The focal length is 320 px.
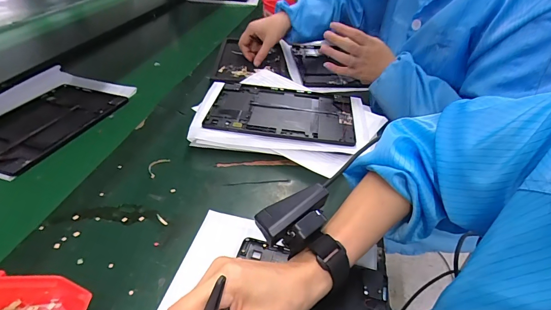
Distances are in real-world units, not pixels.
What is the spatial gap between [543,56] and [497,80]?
0.06 m

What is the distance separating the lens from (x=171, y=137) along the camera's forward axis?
511 millimetres

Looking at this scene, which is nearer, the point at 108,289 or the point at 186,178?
the point at 108,289

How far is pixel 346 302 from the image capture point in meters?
0.31

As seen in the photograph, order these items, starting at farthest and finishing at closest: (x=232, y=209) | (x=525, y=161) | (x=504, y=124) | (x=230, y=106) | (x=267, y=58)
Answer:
1. (x=267, y=58)
2. (x=230, y=106)
3. (x=232, y=209)
4. (x=504, y=124)
5. (x=525, y=161)

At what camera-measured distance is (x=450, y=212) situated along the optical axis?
10.69 inches

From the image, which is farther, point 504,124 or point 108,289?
point 108,289

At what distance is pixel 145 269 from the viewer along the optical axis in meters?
0.33

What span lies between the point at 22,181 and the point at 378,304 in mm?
466

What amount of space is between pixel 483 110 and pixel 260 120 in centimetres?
31.0

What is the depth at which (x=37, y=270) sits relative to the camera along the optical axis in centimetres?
31.7

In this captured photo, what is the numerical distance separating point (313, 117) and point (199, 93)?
23.6 cm

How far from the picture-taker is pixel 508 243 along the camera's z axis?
203mm

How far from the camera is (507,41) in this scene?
462 millimetres

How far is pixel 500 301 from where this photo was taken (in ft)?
0.67

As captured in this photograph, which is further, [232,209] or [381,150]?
[232,209]

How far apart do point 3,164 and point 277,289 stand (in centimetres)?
43.9

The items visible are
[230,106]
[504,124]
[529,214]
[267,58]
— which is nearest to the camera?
[529,214]

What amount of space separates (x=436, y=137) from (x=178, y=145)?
35.7 centimetres

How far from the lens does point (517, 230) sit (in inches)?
7.87

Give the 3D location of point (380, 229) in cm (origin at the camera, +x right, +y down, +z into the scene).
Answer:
(10.0, 7.1, 30.4)

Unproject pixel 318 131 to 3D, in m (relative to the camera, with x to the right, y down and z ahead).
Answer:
(0.066, -0.037, 0.496)

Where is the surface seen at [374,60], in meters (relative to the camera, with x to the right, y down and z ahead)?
(0.190, -0.180, 0.612)
